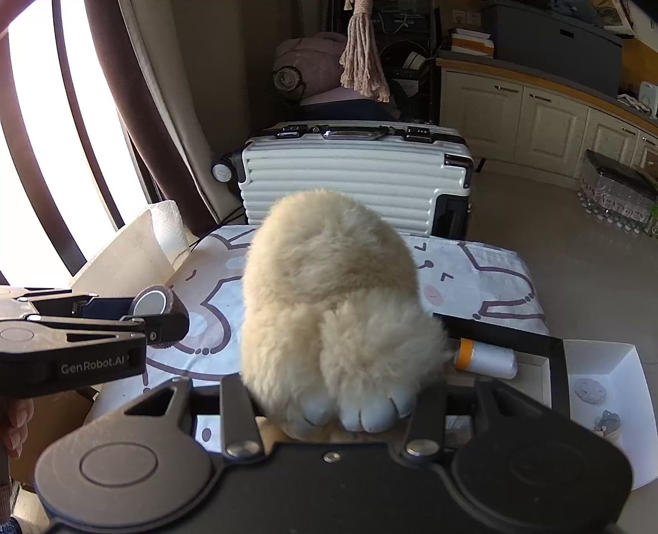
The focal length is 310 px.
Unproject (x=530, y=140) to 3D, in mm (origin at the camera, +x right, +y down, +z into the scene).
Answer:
(869, -645, 1048)

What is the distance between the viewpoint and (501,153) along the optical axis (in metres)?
1.141

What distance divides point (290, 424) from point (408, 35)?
4.615 ft

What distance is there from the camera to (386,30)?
925mm

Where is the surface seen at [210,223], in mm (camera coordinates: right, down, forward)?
(-306, -152, 699)

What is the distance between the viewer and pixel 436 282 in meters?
0.513

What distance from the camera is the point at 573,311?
0.640m

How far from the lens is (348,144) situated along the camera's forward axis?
1.748ft

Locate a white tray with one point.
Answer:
[600, 377]

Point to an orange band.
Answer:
[465,354]

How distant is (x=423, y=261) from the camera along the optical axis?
550mm

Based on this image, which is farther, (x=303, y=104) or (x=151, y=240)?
(x=303, y=104)

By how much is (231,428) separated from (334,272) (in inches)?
2.13

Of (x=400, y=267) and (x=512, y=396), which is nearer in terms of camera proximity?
(x=512, y=396)

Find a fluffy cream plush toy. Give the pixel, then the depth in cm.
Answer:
(329, 304), 9.1 cm

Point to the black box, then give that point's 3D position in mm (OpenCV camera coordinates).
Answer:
[513,335], at (234, 66, 351)

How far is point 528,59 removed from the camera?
89.6 cm

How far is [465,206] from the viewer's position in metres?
0.549

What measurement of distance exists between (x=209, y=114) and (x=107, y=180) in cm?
27.8

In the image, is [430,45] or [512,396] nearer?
[512,396]

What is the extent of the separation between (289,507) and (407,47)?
4.558 ft
